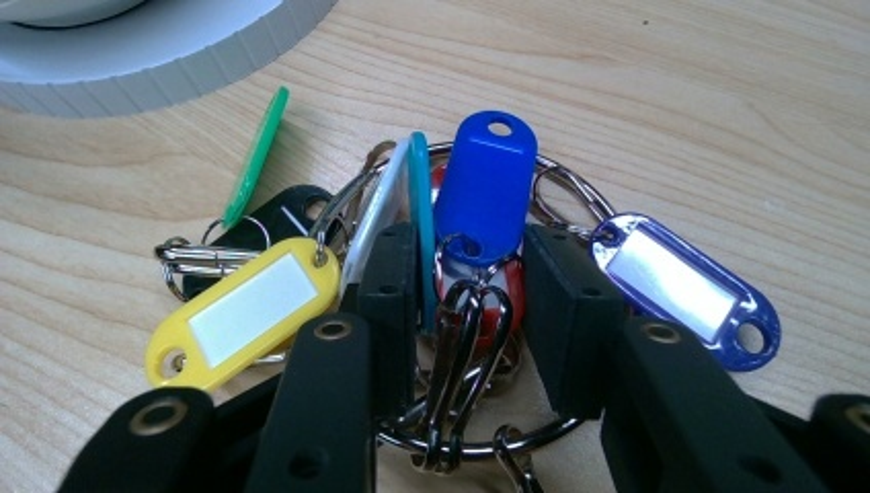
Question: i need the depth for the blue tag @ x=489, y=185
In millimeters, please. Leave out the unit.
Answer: 94

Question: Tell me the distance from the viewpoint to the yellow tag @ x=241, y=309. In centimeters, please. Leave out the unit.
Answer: 9.3

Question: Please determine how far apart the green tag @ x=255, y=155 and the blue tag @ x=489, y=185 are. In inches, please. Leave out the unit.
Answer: 2.9

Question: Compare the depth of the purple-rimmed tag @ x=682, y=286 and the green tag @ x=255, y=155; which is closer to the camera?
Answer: purple-rimmed tag

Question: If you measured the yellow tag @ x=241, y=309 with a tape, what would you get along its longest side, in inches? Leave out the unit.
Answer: 1.6

